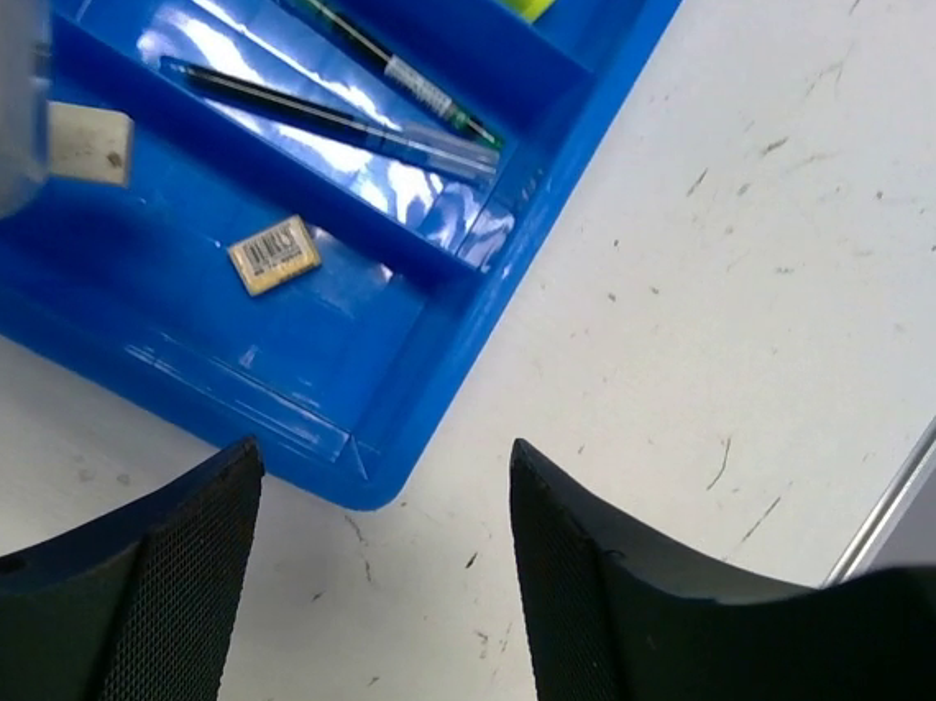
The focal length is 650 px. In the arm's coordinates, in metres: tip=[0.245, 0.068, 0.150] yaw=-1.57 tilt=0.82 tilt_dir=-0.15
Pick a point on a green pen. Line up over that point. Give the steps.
Green pen: at (394, 71)
Going straight down, the gripper lands at: (346, 393)
Error right in the picture: about 0.019 m
Error up in the picture: about 0.137 m
Picture right, in the arm's axes = (cos(yaw), sin(yaw)) = (cos(-1.57), sin(-1.57)) = (0.001, -1.000)
Picture up, in the arm's axes = (-sin(yaw), cos(yaw)) = (1.000, 0.001)
Move = error right * picture right + error up * picture up = 0.019 * (0.001, -1.000) + 0.137 * (1.000, 0.001) = (0.137, -0.019) m
Goal = tip + move = (0.245, 0.068) + (0.137, -0.019) = (0.382, 0.049) m
Distance to move = sqrt(0.137^2 + (-0.019)^2) = 0.138 m
Lined up before moving (within 0.02 m)? 0.138 >= 0.02, so no
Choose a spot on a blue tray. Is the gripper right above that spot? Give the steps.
Blue tray: at (342, 363)
Going straight down, the gripper lands at: (346, 393)
Error right in the picture: about -0.002 m
Error up in the picture: about 0.013 m
Picture right, in the arm's axes = (cos(yaw), sin(yaw)) = (cos(-1.57), sin(-1.57)) = (0.001, -1.000)
Picture up, in the arm's axes = (-sin(yaw), cos(yaw)) = (1.000, 0.001)
Move = error right * picture right + error up * picture up = -0.002 * (0.001, -1.000) + 0.013 * (1.000, 0.001) = (0.013, 0.002) m
Goal = tip + move = (0.245, 0.068) + (0.013, 0.002) = (0.258, 0.070) m
Distance to move = sqrt(0.013^2 + 0.002^2) = 0.013 m
Lined up (within 0.02 m)? 0.013 < 0.02, so yes
